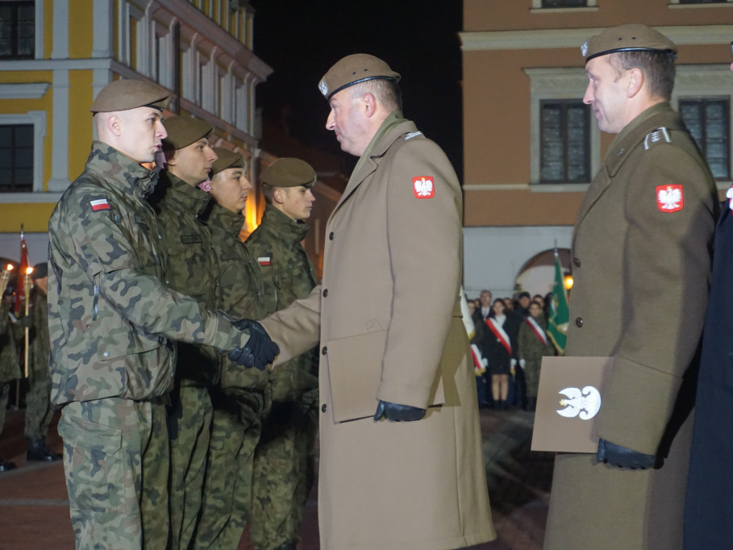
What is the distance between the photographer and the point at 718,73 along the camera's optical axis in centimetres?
2532

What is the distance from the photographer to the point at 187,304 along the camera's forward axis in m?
4.20

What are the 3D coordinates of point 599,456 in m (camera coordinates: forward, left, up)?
(3.11, -0.71, -0.55)

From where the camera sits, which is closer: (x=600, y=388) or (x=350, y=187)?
(x=600, y=388)

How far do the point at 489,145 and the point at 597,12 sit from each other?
14.5 ft

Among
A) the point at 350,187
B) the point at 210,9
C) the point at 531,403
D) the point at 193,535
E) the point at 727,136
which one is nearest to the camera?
the point at 350,187

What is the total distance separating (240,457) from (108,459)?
78.7 inches

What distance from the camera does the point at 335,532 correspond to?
3643mm

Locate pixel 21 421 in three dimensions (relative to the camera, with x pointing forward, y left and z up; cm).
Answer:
(1647, 551, -234)

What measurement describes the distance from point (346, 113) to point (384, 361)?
1.07 m

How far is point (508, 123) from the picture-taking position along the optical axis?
2549 centimetres

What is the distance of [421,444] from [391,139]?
1128 millimetres

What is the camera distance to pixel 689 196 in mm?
3149

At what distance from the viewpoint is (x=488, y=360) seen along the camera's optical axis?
18550 mm

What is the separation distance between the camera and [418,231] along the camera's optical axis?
3590 mm

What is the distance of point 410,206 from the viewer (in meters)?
3.63

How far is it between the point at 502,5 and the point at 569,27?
178 centimetres

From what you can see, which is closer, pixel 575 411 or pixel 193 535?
pixel 575 411

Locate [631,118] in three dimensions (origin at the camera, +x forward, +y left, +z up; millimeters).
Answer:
(3505, -909, 538)

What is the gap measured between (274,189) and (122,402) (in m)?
2.88

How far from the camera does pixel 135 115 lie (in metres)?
4.48

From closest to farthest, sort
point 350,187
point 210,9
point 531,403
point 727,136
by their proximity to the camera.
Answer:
point 350,187 < point 531,403 < point 727,136 < point 210,9

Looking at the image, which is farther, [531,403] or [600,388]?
[531,403]
